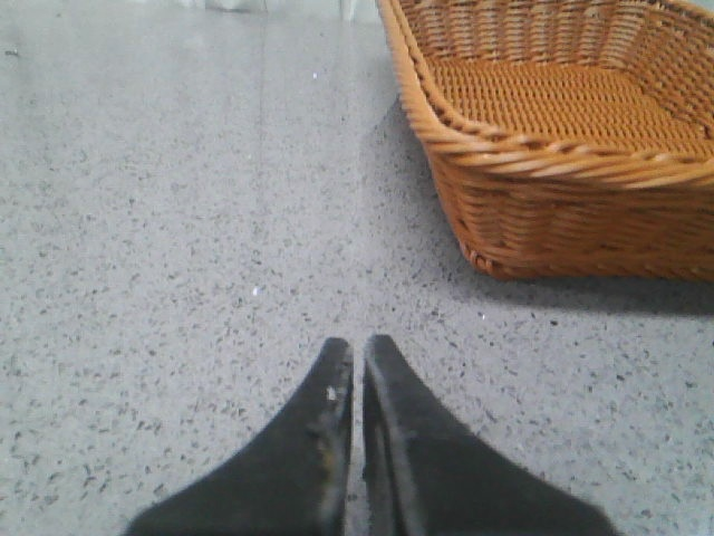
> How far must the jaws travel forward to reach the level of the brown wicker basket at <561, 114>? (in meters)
roughly 0.277 m
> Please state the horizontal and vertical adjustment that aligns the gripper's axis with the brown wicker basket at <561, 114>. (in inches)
5.5 in to the right / 1.0 in up
